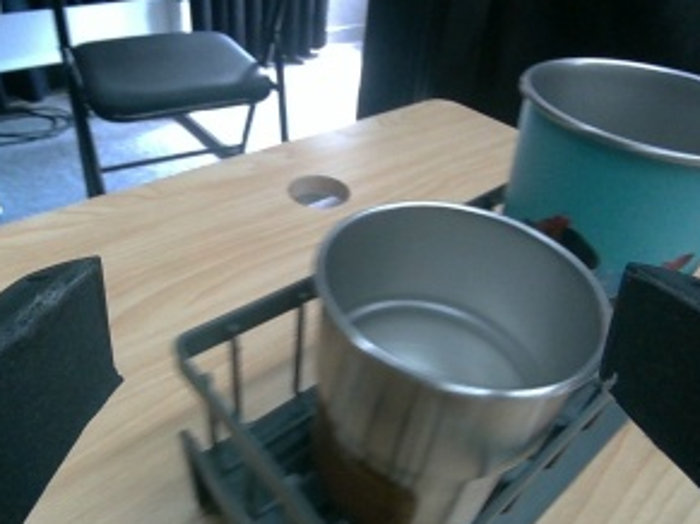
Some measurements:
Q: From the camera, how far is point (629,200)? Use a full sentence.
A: From where the picture was taken, point (629,200) is about 16.3 cm away.
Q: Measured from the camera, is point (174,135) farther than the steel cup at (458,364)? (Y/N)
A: Y
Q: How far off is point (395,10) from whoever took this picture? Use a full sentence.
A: Along the camera's viewing axis, point (395,10) is 135.7 cm out.
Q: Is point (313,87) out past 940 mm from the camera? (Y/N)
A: Y
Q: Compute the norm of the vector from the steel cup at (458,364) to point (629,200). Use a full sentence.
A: The steel cup at (458,364) and point (629,200) sit about 7.2 cm from each other.
